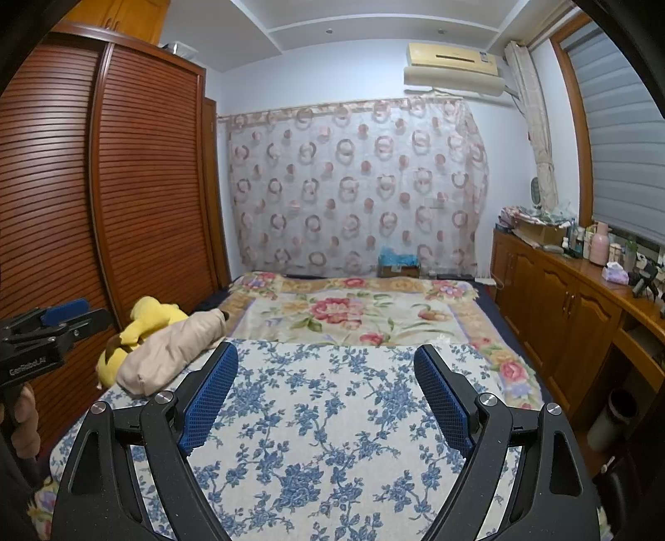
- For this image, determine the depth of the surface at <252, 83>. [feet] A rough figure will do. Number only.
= 6
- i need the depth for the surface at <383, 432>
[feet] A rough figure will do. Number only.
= 1
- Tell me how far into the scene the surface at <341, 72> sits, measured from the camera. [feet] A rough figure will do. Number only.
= 6
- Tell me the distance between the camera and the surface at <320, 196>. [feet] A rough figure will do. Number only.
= 7
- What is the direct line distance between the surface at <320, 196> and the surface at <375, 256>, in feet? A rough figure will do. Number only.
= 2
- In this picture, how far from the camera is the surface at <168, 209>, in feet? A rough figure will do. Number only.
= 3
